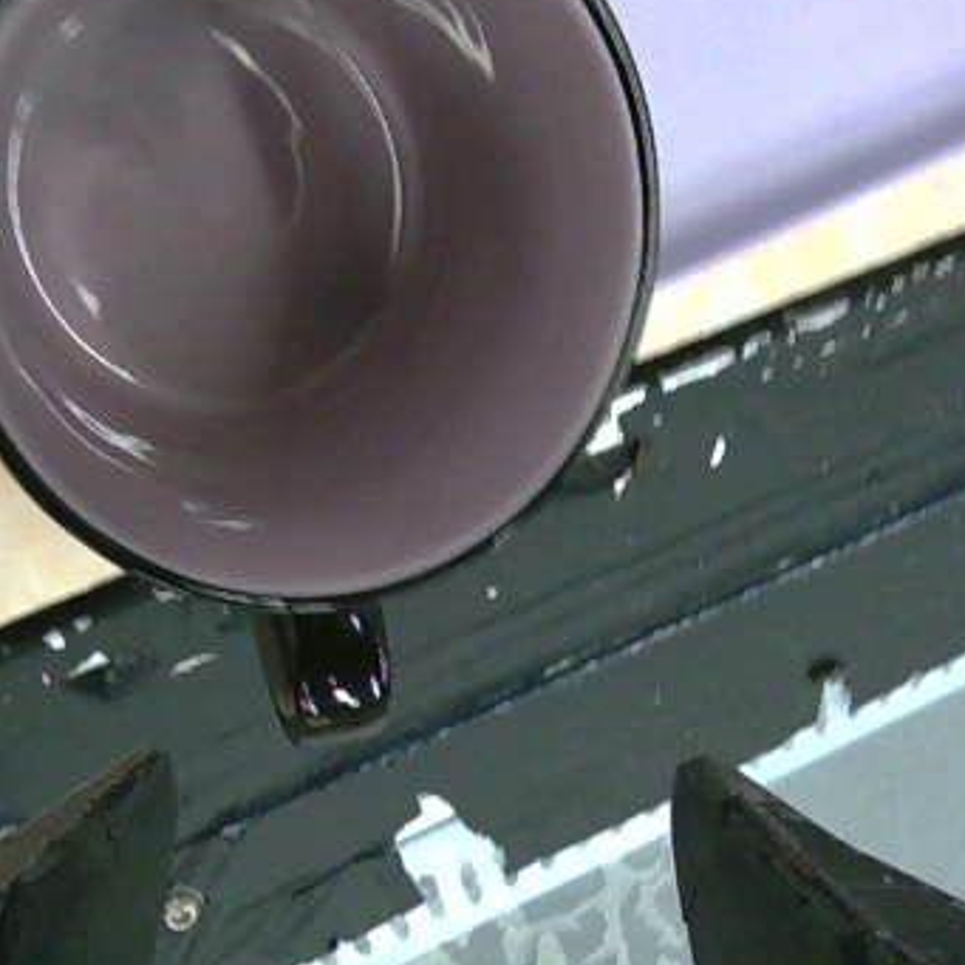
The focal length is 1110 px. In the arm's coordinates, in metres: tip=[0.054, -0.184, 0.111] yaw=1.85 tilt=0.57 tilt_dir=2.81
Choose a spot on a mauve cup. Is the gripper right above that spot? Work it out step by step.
Mauve cup: at (295, 227)
Spot straight below the gripper: (268, 548)
Offset right in the image ≈ 0.005 m
Offset up in the image ≈ 0.065 m
Image right, in the arm's axes = (cos(yaw), sin(yaw)) = (cos(1.85), sin(1.85)) = (-0.276, 0.961)
Image up, in the arm's axes = (-sin(yaw), cos(yaw)) = (-0.961, -0.276)
Move = offset right * image right + offset up * image up = 0.005 * (-0.276, 0.961) + 0.065 * (-0.961, -0.276) = (-0.064, -0.013) m
Target = tip + move = (0.054, -0.184) + (-0.064, -0.013) = (-0.010, -0.197) m
Length of the move = sqrt((-0.064)^2 + (-0.013)^2) = 0.065 m
Lined up (within 0.02 m)? 0.065 >= 0.02, so no
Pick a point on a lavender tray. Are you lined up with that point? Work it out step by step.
Lavender tray: at (805, 83)
Spot straight below the gripper: (268, 548)
Offset right in the image ≈ 0.119 m
Offset up in the image ≈ 0.091 m
Image right, in the arm's axes = (cos(yaw), sin(yaw)) = (cos(1.85), sin(1.85)) = (-0.276, 0.961)
Image up, in the arm's axes = (-sin(yaw), cos(yaw)) = (-0.961, -0.276)
Move = offset right * image right + offset up * image up = 0.119 * (-0.276, 0.961) + 0.091 * (-0.961, -0.276) = (-0.120, 0.089) m
Target = tip + move = (0.054, -0.184) + (-0.120, 0.089) = (-0.066, -0.095) m
Length of the move = sqrt((-0.120)^2 + 0.089^2) = 0.149 m
Lined up (within 0.02 m)? 0.149 >= 0.02, so no
